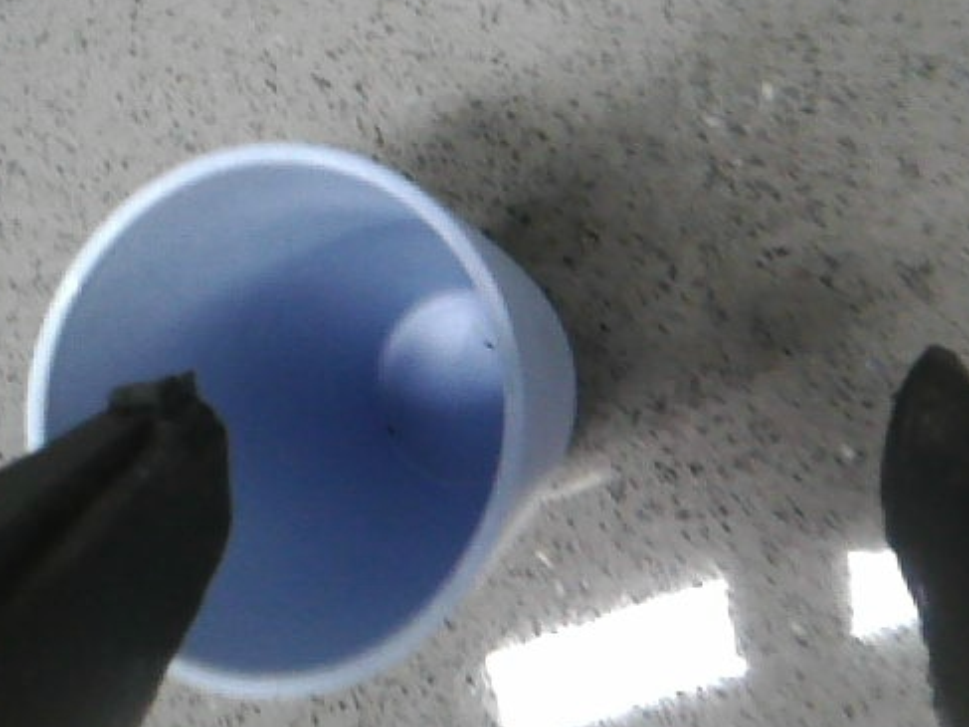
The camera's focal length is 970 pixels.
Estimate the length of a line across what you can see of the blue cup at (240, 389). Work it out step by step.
Actual size ~ 7.9 cm
Opposite edges: (74, 263), (481, 572)
Apparent size = sqrt((481 - 74)**2 + (572 - 263)**2) = 511 px
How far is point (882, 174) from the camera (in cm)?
23.5
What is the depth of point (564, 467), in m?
0.240
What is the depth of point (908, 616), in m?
0.221
